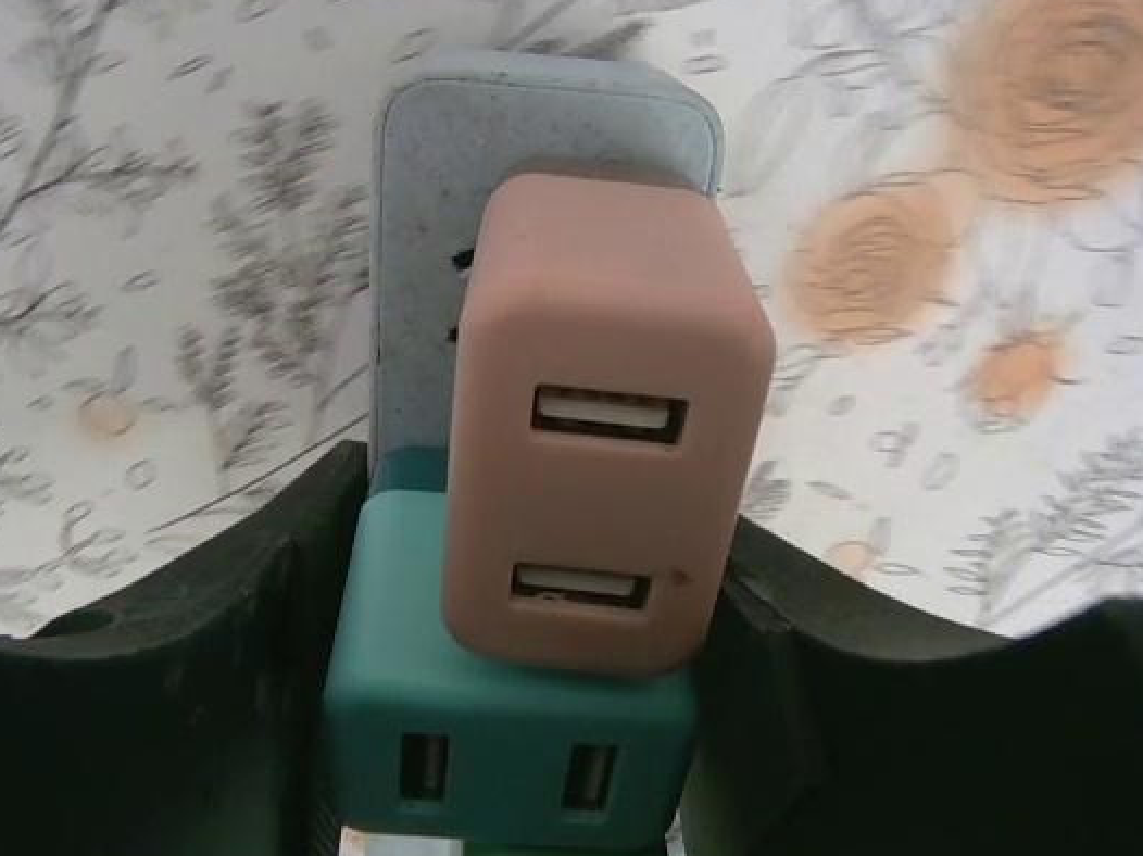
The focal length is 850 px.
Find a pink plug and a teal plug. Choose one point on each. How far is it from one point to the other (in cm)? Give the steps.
Pink plug: at (605, 420), depth ≈ 7.7 cm
Teal plug: at (509, 702), depth ≈ 8.8 cm
Offset across the image ≈ 3.1 cm
Depth offset = 8.8 − 7.7 = 1.1 cm
Total distance = √(offset across the image² + depth offset²) = √(3.1² + 1.1²) = 3.3 cm
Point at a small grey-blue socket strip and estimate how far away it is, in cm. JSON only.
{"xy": [544, 107], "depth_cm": 10.5}
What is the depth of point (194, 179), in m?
0.138
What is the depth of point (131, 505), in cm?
16.6
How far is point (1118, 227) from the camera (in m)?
0.146
